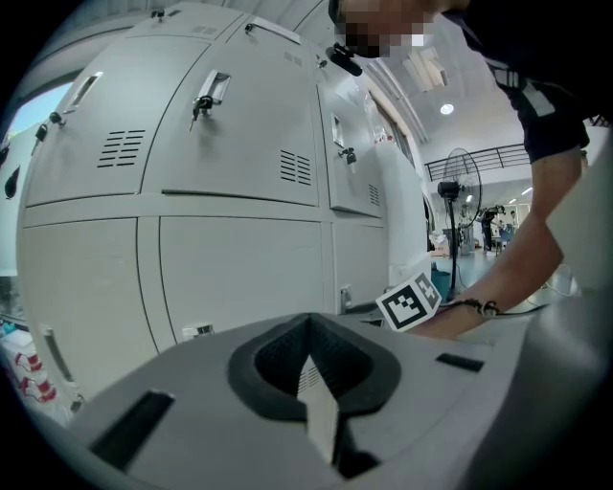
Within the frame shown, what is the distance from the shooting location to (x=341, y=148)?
12.33 inches

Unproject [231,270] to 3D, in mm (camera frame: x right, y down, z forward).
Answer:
(-100, 35, 181)

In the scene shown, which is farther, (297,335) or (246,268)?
(246,268)

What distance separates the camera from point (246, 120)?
191mm

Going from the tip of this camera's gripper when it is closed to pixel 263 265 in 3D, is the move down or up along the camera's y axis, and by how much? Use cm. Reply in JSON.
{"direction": "up", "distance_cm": 2.2}

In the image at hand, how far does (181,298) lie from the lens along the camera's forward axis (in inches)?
5.56

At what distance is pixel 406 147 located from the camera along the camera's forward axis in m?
3.586

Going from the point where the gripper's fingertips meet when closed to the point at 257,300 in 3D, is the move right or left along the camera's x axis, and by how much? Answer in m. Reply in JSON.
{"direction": "left", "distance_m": 0.080}

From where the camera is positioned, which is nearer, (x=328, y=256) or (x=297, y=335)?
(x=297, y=335)

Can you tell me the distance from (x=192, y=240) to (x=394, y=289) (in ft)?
0.926

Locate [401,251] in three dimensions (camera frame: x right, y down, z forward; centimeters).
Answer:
(33.2, 2.4, 45.0)

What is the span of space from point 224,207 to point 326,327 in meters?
0.186

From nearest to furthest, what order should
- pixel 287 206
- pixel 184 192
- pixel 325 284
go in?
1. pixel 184 192
2. pixel 287 206
3. pixel 325 284

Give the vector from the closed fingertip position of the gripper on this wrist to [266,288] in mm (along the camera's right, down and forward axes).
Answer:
(-67, 14, 100)

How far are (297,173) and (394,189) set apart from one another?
400mm

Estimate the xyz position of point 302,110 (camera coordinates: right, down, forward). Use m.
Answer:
(-0.009, -0.308, 0.263)

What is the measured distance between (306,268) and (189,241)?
0.183 meters

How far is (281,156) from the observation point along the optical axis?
0.230 metres

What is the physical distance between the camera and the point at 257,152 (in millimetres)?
204

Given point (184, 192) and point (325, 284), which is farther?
point (325, 284)

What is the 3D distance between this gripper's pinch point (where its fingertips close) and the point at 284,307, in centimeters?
13.4

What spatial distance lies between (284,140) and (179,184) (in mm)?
193

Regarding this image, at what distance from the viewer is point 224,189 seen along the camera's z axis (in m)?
0.177

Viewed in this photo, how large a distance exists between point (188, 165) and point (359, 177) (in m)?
0.376

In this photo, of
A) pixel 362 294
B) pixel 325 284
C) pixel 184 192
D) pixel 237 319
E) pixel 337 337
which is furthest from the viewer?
pixel 362 294

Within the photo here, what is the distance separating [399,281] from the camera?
43.3 cm

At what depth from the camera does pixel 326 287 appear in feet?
0.918
